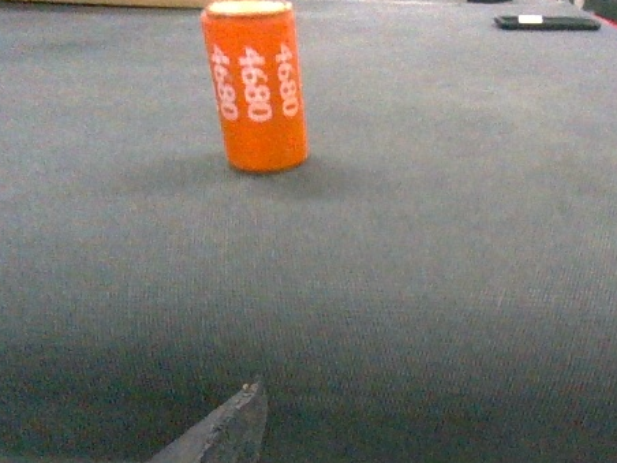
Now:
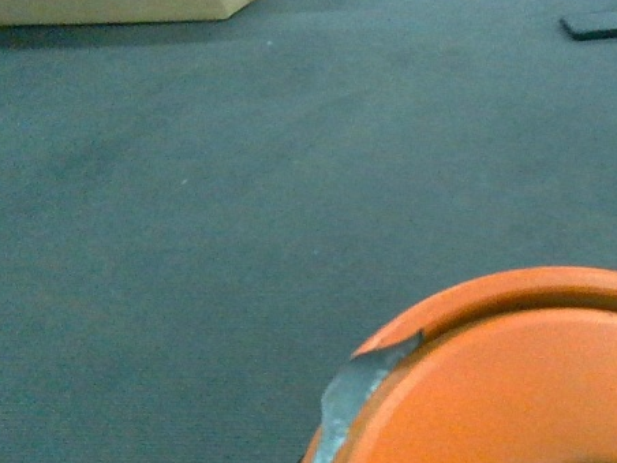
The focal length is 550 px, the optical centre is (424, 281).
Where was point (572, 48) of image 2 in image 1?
[498, 32]
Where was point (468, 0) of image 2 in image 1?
[423, 13]
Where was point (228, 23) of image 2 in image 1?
hidden
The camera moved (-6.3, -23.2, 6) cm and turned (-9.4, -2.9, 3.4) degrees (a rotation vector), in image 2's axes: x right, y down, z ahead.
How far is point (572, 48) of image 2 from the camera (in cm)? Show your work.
Same point in image 1: (498, 32)
Lens distortion: small
With the camera's turn undone = (498, 32) rotated by (9.4, 2.9, -3.4) degrees = (516, -95)
Shift in y = -95 - 48 = -143 px
Pixels from centre = -95 - 281 = -376 px
Depth = (focal length · move down - pixels from centre · move ahead) / shift = (550 · (-23.2) - (-376) · 6) / (-143) = (-12760 - (-2256)) / (-143) = -10504 / (-143) = 73.5 cm
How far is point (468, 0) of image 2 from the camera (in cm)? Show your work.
Same point in image 1: (423, 13)
Lens distortion: small
With the camera's turn undone = (423, 13) rotated by (9.4, 2.9, -3.4) degrees = (432, -110)
Shift in y = -110 - 0 = -110 px
Pixels from centre = -110 - 281 = -391 px
Depth = (focal length · move down - pixels from centre · move ahead) / shift = (550 · (-23.2) - (-391) · 6) / (-110) = (-12760 - (-2346)) / (-110) = -10414 / (-110) = 94.7 cm
